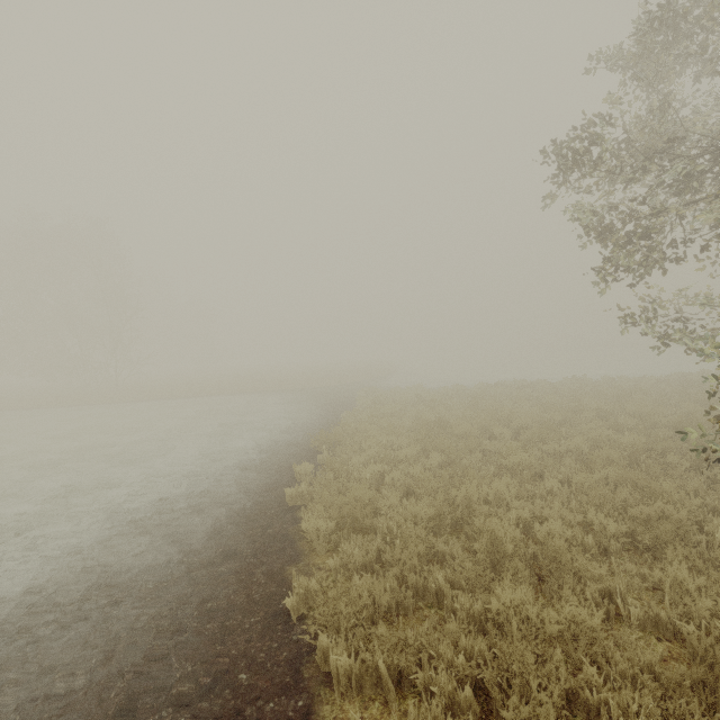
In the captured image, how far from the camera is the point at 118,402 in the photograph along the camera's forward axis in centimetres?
2575

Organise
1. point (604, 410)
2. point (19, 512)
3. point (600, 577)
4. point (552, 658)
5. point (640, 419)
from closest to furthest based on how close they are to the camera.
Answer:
point (552, 658), point (600, 577), point (19, 512), point (640, 419), point (604, 410)

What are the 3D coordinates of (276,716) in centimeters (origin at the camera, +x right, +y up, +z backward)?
(-71, -301, -305)

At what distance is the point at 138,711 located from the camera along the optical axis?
318cm

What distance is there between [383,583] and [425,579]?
99cm

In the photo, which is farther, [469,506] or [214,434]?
[214,434]

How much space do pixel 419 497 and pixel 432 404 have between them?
8.43m

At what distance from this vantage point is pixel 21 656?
3.89m

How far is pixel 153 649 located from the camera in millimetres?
3844

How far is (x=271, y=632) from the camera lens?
395 cm

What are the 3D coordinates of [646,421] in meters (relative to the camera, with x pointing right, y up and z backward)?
(8.17, -1.75, -10.27)

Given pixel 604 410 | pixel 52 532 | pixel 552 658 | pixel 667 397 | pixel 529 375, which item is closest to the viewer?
pixel 552 658

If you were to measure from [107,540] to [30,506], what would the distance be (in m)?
3.54

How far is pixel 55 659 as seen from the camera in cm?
381

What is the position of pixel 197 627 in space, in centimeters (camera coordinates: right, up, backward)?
(-186, -305, -411)

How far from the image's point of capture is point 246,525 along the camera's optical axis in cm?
642

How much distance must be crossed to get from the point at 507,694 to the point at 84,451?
14.9 metres

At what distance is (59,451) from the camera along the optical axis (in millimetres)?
13266

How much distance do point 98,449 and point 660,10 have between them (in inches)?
759

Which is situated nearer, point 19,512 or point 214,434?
point 19,512

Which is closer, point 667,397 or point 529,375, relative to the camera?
point 667,397

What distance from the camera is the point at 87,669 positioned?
12.0 feet
